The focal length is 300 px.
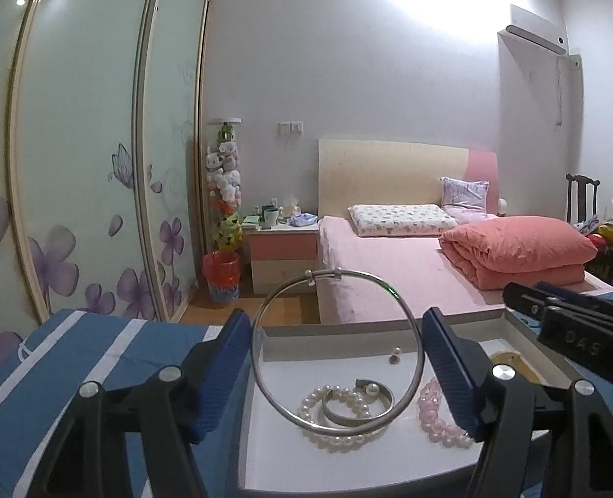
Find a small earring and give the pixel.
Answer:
[395, 355]

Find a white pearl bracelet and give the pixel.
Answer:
(312, 403)

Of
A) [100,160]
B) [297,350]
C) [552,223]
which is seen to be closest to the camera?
[297,350]

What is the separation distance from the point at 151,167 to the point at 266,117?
0.99 meters

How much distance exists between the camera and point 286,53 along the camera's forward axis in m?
1.89

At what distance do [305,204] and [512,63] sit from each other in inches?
90.03

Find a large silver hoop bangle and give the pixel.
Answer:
(288, 403)

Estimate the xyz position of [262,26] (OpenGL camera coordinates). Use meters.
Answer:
(-0.377, 1.654, -1.816)

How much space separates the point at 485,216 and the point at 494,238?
3.330 feet

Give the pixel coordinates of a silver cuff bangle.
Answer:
(383, 412)

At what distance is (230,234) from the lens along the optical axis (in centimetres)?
204.3

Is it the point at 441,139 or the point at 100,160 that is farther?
the point at 441,139

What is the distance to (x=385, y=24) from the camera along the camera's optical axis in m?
1.81

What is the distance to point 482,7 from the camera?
1.69 m

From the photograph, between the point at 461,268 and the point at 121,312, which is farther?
the point at 461,268

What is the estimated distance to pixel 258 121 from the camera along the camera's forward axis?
6.706 feet

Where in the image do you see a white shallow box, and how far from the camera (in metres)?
(338, 477), 0.184 metres

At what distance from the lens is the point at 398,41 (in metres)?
1.85

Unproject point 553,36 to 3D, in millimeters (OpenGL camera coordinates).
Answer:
(2297, 2046, -1592)

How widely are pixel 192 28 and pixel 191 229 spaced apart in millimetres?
1456

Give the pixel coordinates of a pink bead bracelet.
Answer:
(436, 424)

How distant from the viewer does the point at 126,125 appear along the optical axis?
113.8 centimetres

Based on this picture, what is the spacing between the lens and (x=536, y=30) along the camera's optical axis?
62.82 inches
